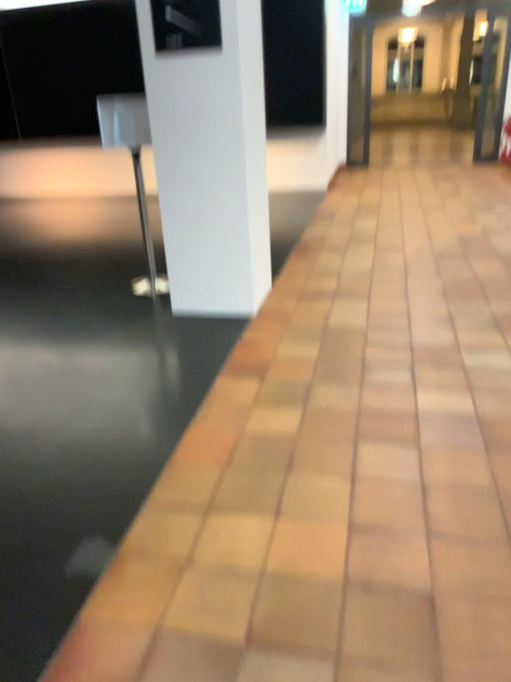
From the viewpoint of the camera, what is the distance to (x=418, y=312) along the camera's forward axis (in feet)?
12.8

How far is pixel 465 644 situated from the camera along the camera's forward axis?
150 cm

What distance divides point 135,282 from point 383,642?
3.74m

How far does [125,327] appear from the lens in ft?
13.0

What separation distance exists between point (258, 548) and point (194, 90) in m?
2.54

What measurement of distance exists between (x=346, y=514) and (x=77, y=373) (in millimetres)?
1939

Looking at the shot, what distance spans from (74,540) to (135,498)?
28cm

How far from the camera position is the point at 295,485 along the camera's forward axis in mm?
2193

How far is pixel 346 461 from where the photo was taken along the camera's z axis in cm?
232

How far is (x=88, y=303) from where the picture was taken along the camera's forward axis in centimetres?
453

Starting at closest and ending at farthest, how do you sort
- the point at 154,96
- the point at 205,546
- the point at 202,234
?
the point at 205,546
the point at 154,96
the point at 202,234

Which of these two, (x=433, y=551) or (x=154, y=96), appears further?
(x=154, y=96)

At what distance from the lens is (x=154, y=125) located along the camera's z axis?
3.35 m

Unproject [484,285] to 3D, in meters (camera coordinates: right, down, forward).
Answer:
(1.78, -0.38, 4.37)

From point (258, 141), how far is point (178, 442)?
220 cm

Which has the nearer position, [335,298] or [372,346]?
[372,346]

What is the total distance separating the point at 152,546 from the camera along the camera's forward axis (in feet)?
6.32

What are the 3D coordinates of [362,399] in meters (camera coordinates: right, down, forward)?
(0.53, 0.33, 2.79)

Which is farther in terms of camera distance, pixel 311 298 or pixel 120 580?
pixel 311 298

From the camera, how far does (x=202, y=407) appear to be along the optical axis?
2.83 m

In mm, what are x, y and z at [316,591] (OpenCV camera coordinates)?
(188, 777, 1700)

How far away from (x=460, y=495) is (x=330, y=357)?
134 cm

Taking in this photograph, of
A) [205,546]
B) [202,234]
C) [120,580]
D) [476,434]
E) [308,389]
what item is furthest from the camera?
[202,234]
